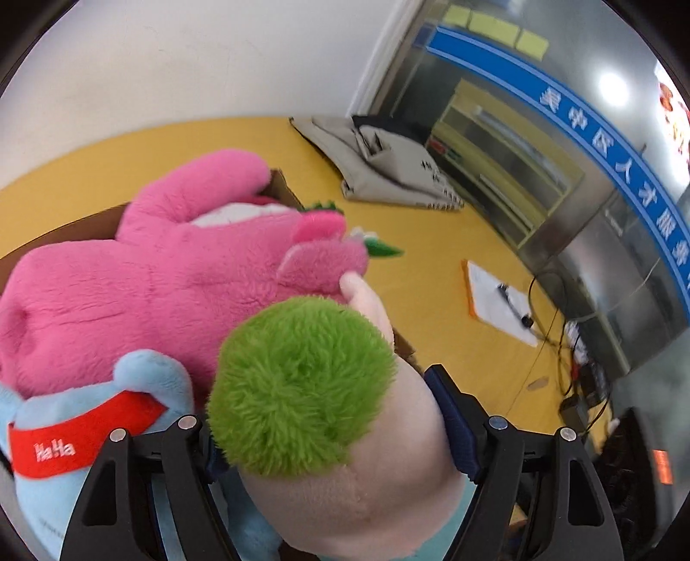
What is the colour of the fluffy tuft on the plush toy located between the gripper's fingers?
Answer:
The fluffy tuft is bright green.
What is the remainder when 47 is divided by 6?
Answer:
The remainder is 5.
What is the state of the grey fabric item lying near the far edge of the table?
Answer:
Loosely folded
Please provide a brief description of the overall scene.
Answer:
A black gripper is positioned around a plush toy, with other soft toys gathered beside it on a table. A grey fabric item and some white sheets lie further along the table. A blue banner with white characters and several cables are visible on the right.
I need the actual distance from pixel (537, 168) to the clipboard near (500, 302), not the on-screen one. Give it in metres. Round it.
Answer:
0.38 m
camera to the grey bag near (388, 168) distance pls
Give it in metres. Round it.
Answer:
0.43 m
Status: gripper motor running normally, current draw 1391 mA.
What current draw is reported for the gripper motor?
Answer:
1391 mA
